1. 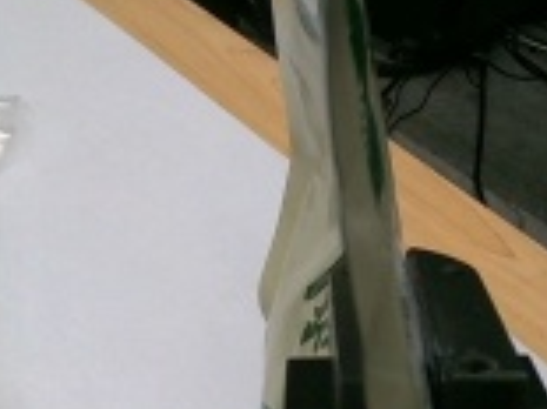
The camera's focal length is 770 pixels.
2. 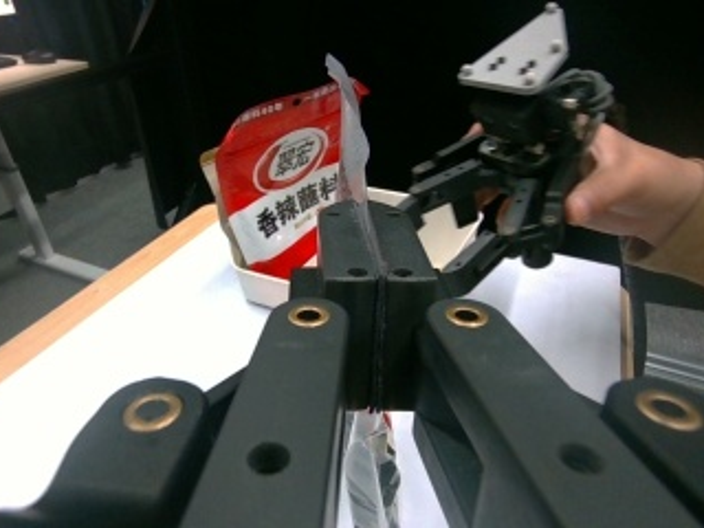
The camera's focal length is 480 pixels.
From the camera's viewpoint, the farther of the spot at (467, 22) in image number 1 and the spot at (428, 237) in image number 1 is the spot at (467, 22) in image number 1.
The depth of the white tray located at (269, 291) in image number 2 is forty-eight centimetres.
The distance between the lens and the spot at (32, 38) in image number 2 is one hundred ninety-four centimetres.
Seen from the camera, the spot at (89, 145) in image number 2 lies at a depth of two hundred forty centimetres.
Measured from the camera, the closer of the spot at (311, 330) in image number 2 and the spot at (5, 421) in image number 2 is the spot at (311, 330) in image number 2.
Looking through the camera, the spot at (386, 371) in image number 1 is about eight centimetres away.
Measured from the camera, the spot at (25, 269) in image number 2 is one hundred seventy-eight centimetres away.
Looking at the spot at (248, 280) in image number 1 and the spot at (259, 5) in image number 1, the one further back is the spot at (259, 5) in image number 1.
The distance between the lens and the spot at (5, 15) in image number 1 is forty-six centimetres.
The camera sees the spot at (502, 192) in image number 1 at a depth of one hundred forty-four centimetres.
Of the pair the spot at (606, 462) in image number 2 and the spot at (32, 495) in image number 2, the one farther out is the spot at (32, 495) in image number 2.
